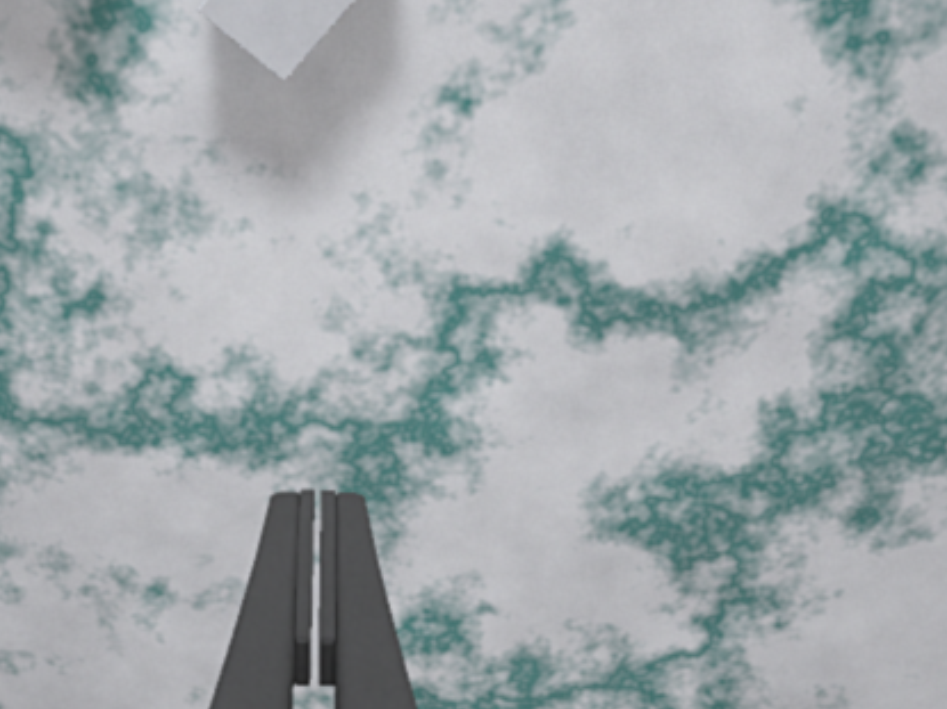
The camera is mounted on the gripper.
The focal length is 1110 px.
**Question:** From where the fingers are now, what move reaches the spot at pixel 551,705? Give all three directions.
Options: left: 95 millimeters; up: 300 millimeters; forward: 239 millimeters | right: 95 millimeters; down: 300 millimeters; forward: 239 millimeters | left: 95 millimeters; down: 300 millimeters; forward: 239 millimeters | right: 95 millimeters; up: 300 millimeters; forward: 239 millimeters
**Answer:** right: 95 millimeters; down: 300 millimeters; forward: 239 millimeters

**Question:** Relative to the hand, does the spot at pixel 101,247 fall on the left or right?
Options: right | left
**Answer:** left

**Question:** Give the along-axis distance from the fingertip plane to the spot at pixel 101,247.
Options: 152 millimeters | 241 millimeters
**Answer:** 241 millimeters

